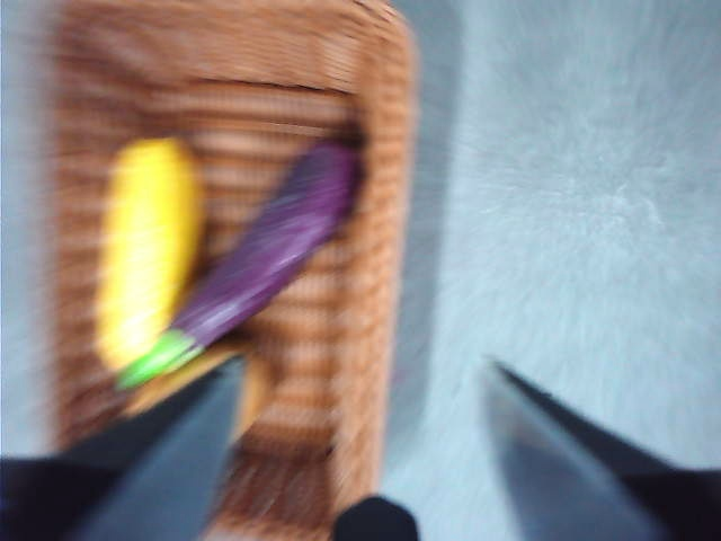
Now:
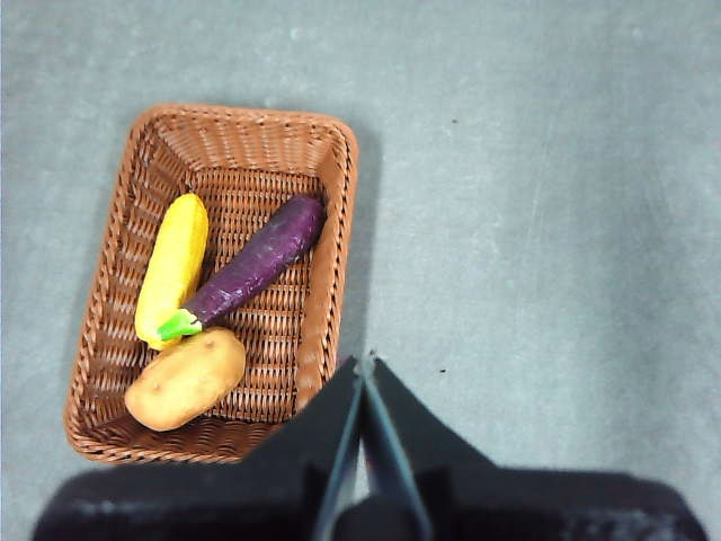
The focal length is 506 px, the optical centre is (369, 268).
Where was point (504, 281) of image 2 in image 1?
[661, 269]
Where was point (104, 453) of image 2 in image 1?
hidden
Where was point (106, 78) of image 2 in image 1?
out of view
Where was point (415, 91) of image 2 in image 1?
out of view
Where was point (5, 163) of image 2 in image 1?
out of view
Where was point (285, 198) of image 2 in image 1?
[307, 136]
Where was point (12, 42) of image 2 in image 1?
out of view
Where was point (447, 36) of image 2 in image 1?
out of view
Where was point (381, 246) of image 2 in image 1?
[460, 208]
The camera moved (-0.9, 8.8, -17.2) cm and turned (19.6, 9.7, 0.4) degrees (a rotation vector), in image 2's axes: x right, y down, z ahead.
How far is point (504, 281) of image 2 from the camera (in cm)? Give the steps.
In image 1: (661, 269)
Lens distortion: small
With the camera's turn undone = (661, 269) rotated by (-19.6, -9.7, -0.4) degrees = (569, 440)
Shift in y = 440 - 281 = 159 px
Pixels from centre = 440 - 268 = 172 px
Depth = (focal length * move down - pixels from centre * move ahead) / shift = (506 * 8.8 - 172 * (-17.2)) / 159 = (4452.8 - (-2958.4)) / 159 = 7411.2 / 159 = 46.6 cm
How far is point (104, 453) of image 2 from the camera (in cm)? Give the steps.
In image 1: hidden, so can't triangulate
Estimated depth: about 35.8 cm
